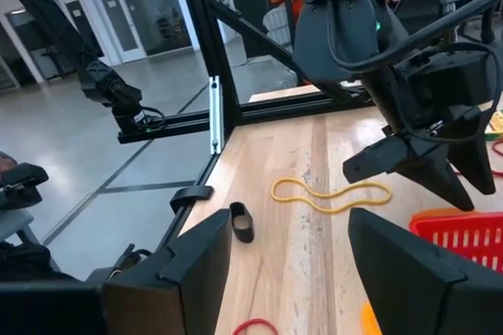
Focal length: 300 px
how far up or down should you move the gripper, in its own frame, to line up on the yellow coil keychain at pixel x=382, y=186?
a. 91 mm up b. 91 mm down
b
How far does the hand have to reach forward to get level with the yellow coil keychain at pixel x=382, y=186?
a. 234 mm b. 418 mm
a
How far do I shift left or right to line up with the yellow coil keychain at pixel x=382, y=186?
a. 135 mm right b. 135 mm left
a
